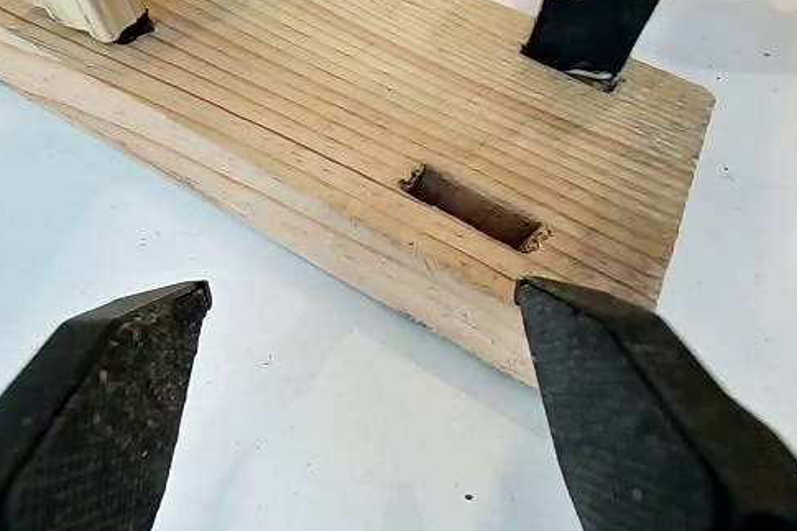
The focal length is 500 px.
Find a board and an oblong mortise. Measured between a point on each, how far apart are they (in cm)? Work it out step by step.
Board: at (350, 101), depth ≈ 16.7 cm
Oblong mortise: at (429, 186), depth ≈ 15.3 cm
Difference across the image ≈ 3.9 cm
Depth difference = 16.7 − 15.3 = 1.4 cm
Straight-line distance = √(difference across the image² + depth difference²) = √(3.9² + 1.4²) = 4.1 cm
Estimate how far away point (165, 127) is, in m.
0.157
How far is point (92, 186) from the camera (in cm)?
17.1
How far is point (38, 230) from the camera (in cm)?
15.8
